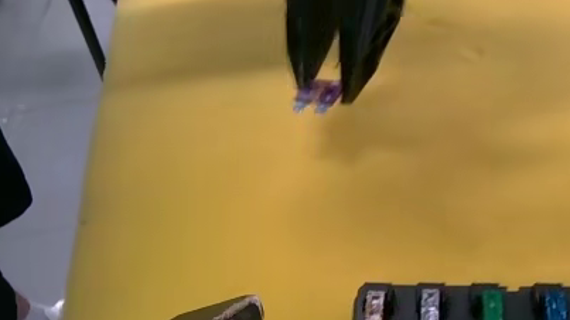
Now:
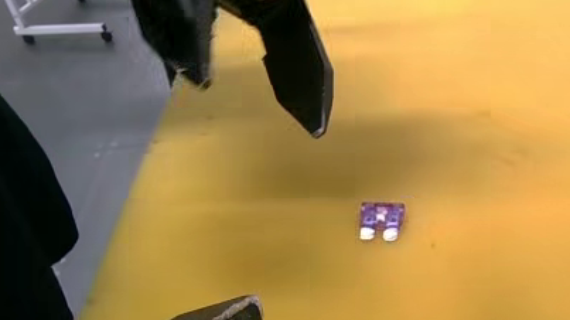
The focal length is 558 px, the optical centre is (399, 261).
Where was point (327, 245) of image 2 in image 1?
[307, 149]
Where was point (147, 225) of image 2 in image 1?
[119, 150]
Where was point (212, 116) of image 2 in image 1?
[163, 40]
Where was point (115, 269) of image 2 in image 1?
[95, 194]
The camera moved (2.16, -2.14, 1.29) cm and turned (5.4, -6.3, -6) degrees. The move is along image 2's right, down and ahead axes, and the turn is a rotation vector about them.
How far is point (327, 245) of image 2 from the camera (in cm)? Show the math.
Same point in image 1: (307, 149)
Lens distortion: small
Without the rotation = (307, 149) rotated by (-5.4, 6.3, 6) degrees = (379, 198)
Parallax in x = 379 - 327 = 52 px
Pixels from centre = 379 - 399 = -20 px
Depth = (focal length · move right - pixels from centre · move ahead) / parallax = (558 · 2.16 - (-20) · 1.29) / 52 = (1205.28 - (-25.8)) / 52 = 1231.08 / 52 = 23.7 cm
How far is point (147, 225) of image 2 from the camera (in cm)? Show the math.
Same point in image 1: (119, 150)
Lens distortion: small
Without the rotation = (119, 150) rotated by (-5.4, 6.3, 6) degrees = (205, 184)
Parallax in x = 205 - 147 = 58 px
Pixels from centre = 205 - 399 = -194 px
Depth = (focal length · move right - pixels from centre · move ahead) / parallax = (558 · 2.16 - (-194) · 1.29) / 58 = (1205.28 - (-250.26)) / 58 = 1455.54 / 58 = 25.1 cm
